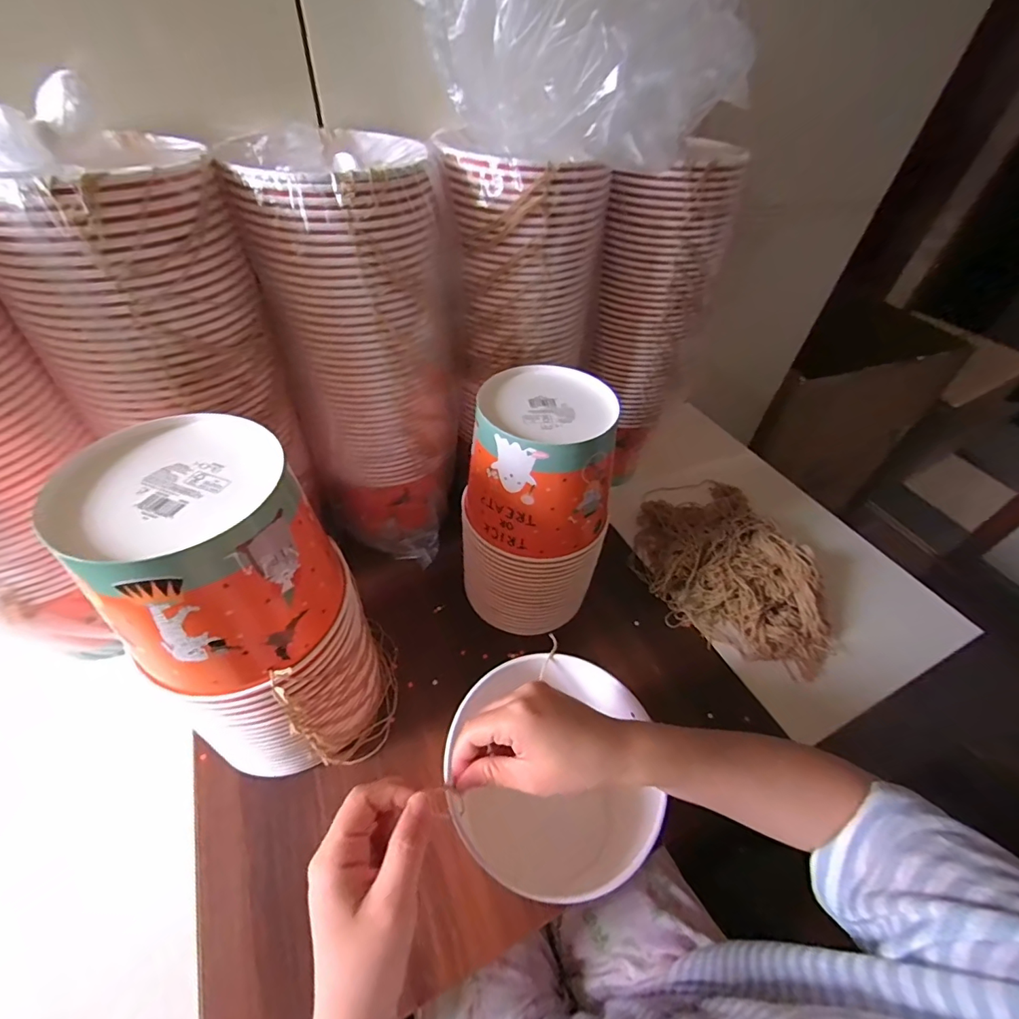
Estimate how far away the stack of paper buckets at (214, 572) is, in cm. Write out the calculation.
Endpoints: (124, 428), (314, 766)
True span ≈ 32.7 cm
Span in the image = sqrt((314 - 124)^2 + (766 - 428)^2) = 388 px
Focal length ≈ 470 px
Distance from the camera = focal length * true span / span in the image = 470 * 32.7 / 388 = 39.6 cm
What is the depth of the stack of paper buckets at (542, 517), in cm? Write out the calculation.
Endpoints: (550, 364), (521, 636)
True span ≈ 30.6 cm
Span in the image = sqrt((550 - 521)^2 + (636 - 364)^2) = 274 px
Distance from the camera = focal length * true span / span in the image = 470 * 30.6 / 274 = 52.5 cm
